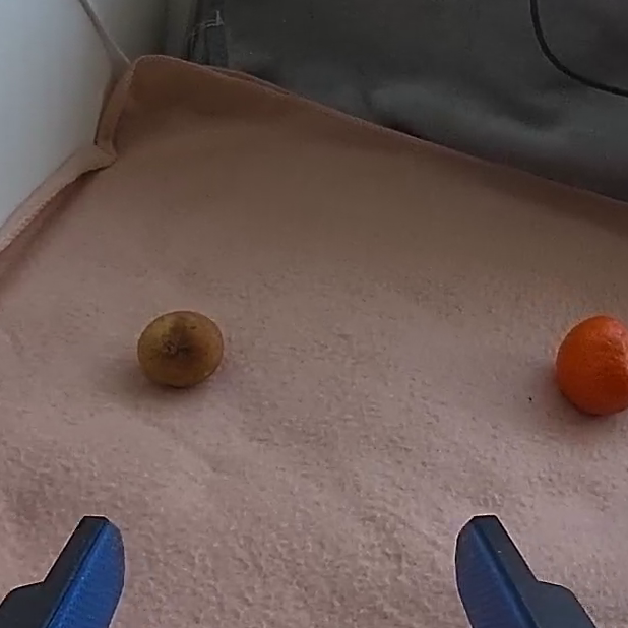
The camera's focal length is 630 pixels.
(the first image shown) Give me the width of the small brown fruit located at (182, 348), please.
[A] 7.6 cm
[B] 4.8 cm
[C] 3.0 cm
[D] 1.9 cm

C

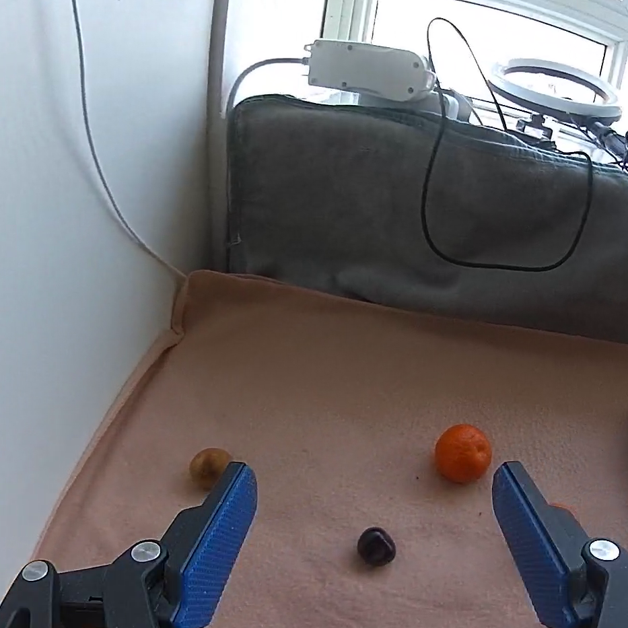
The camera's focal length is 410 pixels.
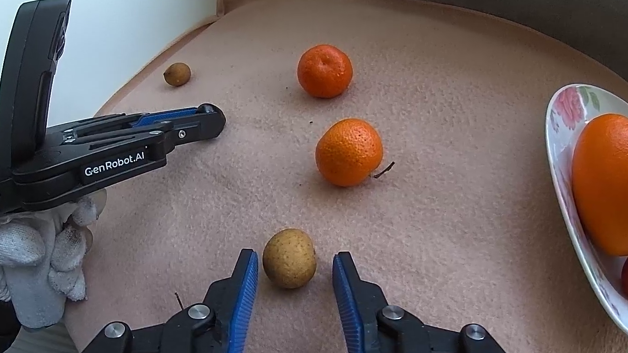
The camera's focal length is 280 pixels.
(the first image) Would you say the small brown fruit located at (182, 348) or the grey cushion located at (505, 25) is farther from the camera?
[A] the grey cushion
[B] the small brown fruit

A

